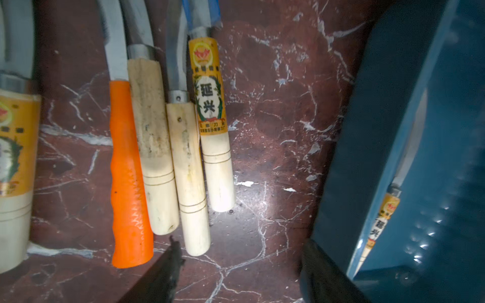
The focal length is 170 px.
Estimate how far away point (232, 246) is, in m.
0.190
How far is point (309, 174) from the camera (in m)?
0.189
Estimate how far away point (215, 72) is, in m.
0.125
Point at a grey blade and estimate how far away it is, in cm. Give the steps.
Position in the image: (135, 14)
Opposite edges: (126, 25), (148, 20)
Apparent size = √((148 - 126)² + (25 - 20)²) = 23 px
Physical size ≈ 1.5 cm
Depth = focal length · physical size / apparent size = 170 · 1.5 / 23 = 11.1 cm
